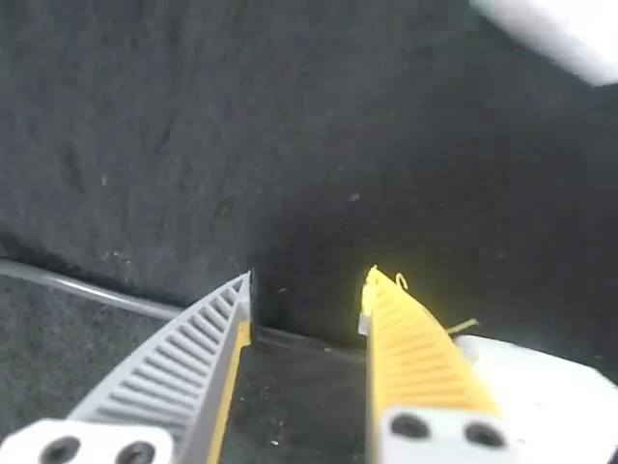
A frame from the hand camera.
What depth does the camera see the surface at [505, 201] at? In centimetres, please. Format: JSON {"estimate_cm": 13.0}
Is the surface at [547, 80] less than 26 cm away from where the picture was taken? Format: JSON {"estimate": true}
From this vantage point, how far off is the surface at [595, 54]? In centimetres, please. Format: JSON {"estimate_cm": 10.4}
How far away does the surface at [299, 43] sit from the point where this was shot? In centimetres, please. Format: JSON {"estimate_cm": 11.6}
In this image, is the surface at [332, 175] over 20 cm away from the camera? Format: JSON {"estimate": false}
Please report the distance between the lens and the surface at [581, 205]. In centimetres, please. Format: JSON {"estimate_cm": 13.2}
